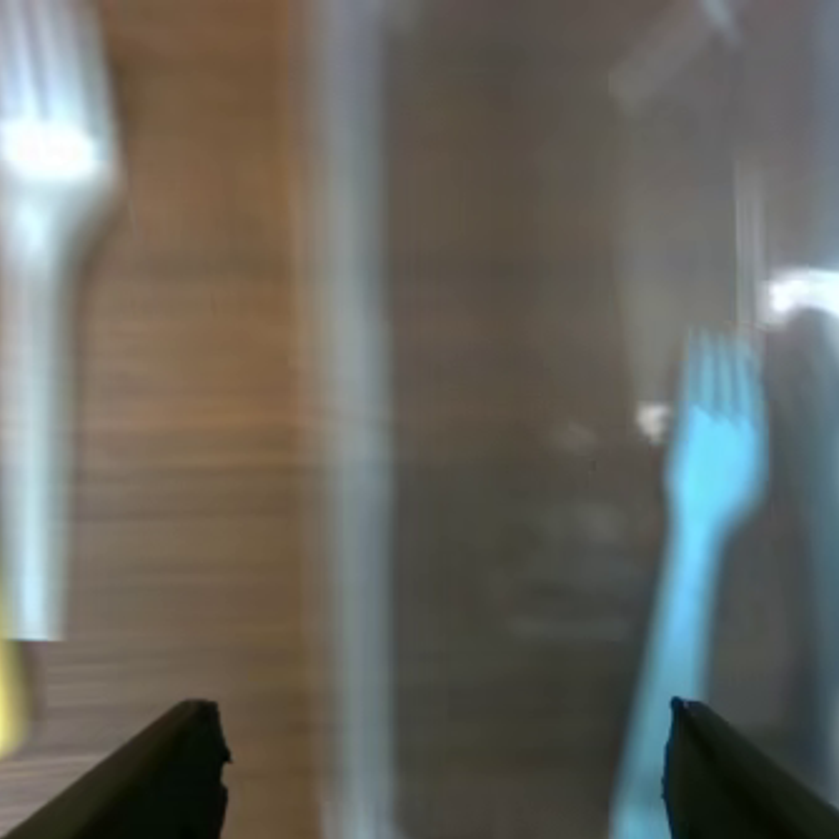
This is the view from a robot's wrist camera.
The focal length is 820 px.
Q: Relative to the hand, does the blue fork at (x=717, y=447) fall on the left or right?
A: right
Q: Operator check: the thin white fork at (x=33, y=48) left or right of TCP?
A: left
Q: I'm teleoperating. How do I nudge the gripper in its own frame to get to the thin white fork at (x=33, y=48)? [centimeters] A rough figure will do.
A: left: 11 centimetres, up: 7 centimetres, forward: 17 centimetres
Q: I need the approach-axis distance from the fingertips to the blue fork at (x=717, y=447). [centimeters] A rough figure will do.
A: 15 centimetres
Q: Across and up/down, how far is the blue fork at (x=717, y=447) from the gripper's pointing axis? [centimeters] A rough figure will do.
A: right: 8 centimetres, down: 3 centimetres
